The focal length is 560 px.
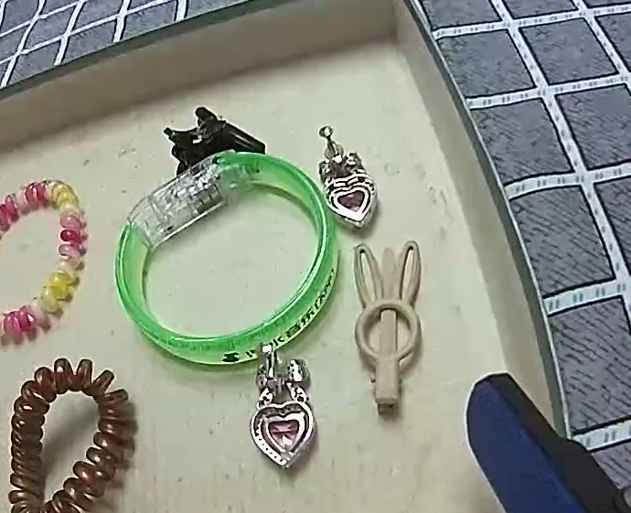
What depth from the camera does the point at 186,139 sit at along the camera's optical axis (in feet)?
0.66

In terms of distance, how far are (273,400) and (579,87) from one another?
165 millimetres

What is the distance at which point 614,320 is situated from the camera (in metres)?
0.15

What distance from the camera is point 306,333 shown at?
0.17 metres

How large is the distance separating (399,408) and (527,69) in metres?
0.14

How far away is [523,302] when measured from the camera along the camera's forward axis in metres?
0.14

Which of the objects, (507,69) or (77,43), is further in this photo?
(77,43)

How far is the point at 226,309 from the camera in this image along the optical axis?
0.18 meters

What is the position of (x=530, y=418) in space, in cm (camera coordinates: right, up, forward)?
(3.9, -2.9, 9.4)

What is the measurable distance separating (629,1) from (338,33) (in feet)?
0.47

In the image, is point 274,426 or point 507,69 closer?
point 274,426

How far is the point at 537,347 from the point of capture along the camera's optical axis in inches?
5.25

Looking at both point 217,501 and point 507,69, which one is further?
point 507,69

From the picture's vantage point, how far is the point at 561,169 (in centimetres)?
18.5

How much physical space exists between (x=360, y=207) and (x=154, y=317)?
0.08m

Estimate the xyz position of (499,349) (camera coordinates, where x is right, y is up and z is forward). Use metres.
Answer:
(0.055, -0.028, 0.160)

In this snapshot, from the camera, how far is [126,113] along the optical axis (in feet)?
0.80

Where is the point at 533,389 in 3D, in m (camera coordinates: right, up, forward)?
(0.058, -0.035, 0.137)

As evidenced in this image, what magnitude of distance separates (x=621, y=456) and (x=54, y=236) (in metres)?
0.22

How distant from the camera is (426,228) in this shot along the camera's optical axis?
18.5cm

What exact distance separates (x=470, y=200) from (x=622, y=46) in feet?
0.37

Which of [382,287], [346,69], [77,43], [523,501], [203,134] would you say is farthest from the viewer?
[77,43]

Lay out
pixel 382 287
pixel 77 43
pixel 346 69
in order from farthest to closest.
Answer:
pixel 77 43 > pixel 346 69 > pixel 382 287
